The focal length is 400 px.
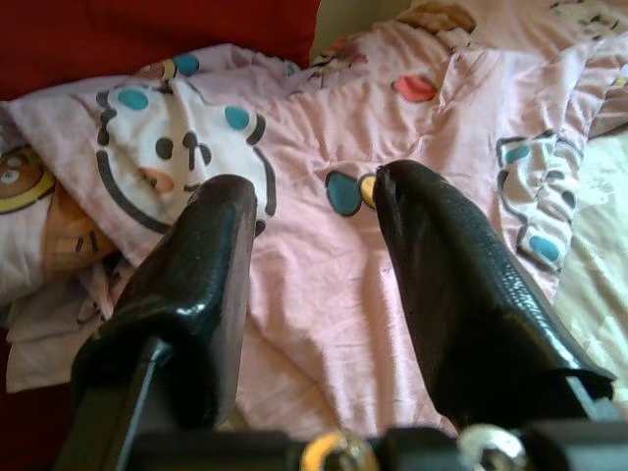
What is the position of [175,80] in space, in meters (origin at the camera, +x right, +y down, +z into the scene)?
(-0.132, -0.149, 0.386)

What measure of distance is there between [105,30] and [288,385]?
0.435 m

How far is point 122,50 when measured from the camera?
48.0 centimetres

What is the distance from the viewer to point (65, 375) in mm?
351

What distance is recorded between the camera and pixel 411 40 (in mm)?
690

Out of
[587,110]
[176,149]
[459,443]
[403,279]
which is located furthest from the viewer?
[587,110]

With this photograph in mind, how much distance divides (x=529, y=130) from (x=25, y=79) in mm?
573

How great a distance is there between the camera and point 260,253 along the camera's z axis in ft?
1.104

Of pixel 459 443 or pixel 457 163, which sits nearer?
pixel 459 443

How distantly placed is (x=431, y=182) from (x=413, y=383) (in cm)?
24.6

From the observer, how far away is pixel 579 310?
0.348 m

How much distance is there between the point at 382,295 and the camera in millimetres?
332

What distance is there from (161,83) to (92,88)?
0.420 feet

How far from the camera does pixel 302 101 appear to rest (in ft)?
1.602

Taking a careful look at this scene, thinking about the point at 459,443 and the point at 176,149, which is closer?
the point at 459,443

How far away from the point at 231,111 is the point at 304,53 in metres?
0.424

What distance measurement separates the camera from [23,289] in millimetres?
313

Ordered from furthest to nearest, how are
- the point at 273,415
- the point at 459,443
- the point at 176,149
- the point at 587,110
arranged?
the point at 587,110 → the point at 176,149 → the point at 273,415 → the point at 459,443

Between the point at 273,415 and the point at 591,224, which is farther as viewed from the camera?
the point at 591,224

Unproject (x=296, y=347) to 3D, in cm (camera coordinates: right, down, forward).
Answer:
(-1.0, 8.8, 29.9)

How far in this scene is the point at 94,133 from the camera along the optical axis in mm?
334

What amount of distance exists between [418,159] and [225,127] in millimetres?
209

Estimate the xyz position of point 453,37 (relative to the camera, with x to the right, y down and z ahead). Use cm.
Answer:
(25.5, -34.2, 68.4)
